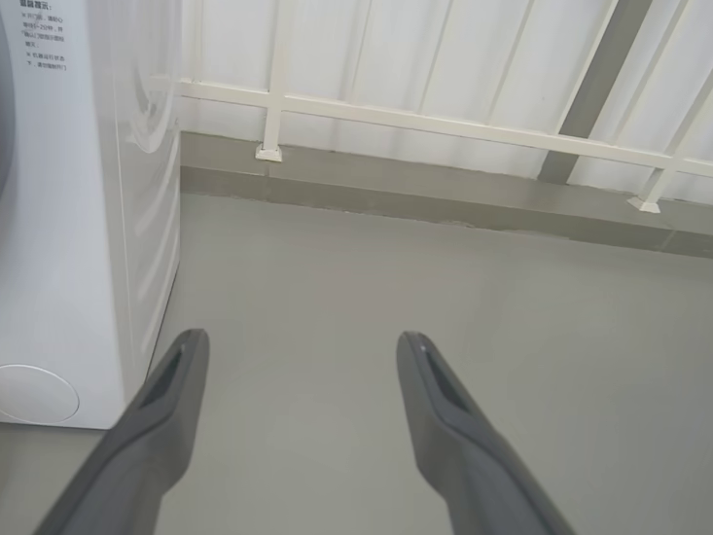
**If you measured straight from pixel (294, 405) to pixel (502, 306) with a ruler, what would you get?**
0.540 metres or so.

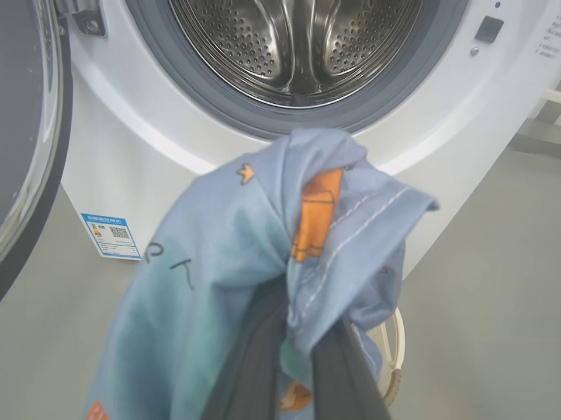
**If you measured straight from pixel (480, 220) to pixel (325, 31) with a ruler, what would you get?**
0.744 metres or so.

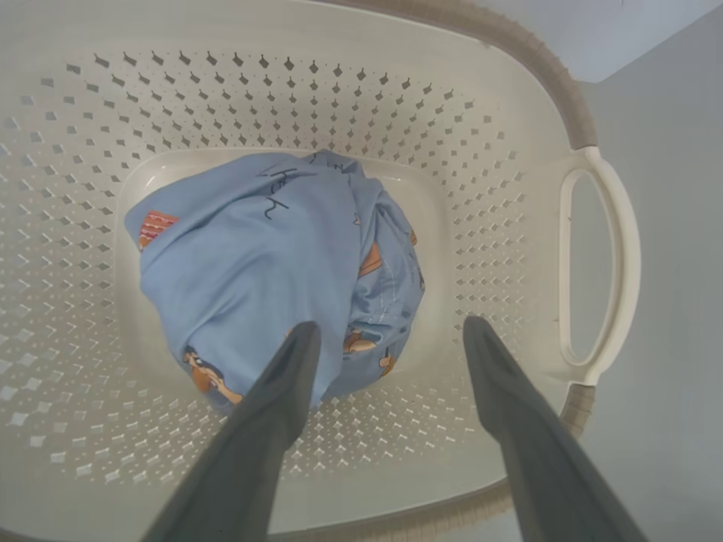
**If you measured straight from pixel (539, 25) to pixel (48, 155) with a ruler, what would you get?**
0.297 metres or so.

